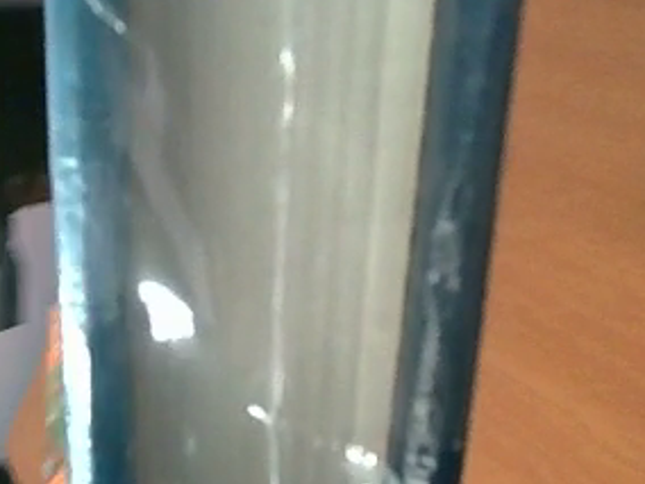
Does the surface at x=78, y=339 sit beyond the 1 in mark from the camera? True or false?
True
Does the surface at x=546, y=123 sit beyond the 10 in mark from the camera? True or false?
True
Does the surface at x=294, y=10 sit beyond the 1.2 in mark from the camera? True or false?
True
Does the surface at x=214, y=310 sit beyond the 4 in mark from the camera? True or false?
False
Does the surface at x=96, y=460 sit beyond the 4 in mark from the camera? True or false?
False
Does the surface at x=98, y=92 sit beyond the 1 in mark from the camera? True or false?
True
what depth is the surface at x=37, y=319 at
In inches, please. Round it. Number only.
32
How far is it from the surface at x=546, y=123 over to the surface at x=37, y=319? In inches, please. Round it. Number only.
21
